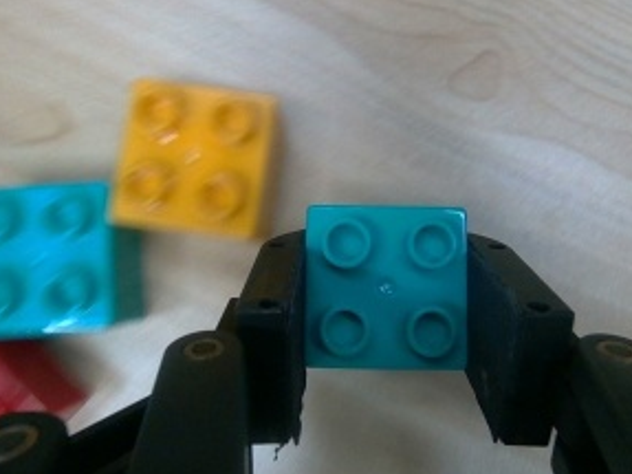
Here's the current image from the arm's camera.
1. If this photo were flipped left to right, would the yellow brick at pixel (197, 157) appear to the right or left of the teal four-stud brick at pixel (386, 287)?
right
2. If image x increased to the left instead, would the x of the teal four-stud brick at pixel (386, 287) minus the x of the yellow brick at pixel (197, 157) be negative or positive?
negative
